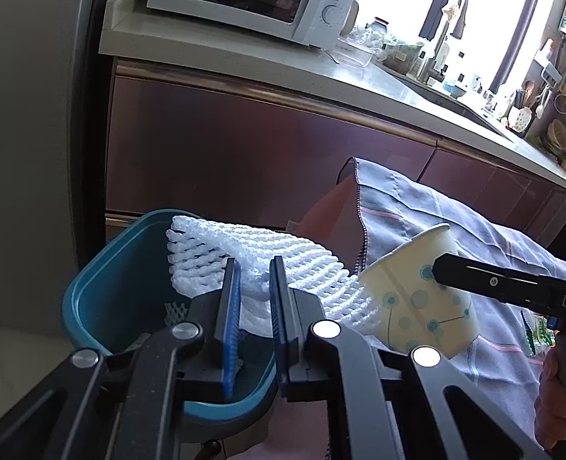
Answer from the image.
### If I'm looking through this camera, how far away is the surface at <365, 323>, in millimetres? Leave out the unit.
167

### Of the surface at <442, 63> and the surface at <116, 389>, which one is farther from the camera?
surface at <442, 63>

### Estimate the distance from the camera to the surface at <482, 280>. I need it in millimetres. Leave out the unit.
161

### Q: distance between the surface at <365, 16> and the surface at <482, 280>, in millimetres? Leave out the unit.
1218

